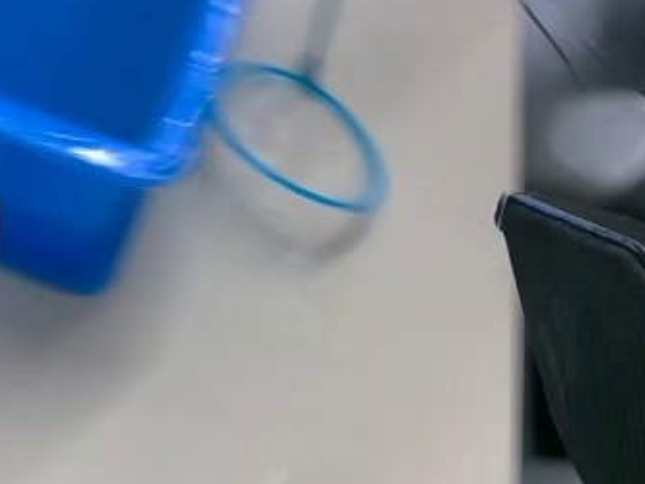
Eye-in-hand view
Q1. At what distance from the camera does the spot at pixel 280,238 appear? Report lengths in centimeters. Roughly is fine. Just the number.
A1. 24

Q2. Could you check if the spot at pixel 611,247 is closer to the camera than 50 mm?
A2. no

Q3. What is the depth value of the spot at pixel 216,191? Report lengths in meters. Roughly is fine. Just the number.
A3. 0.23

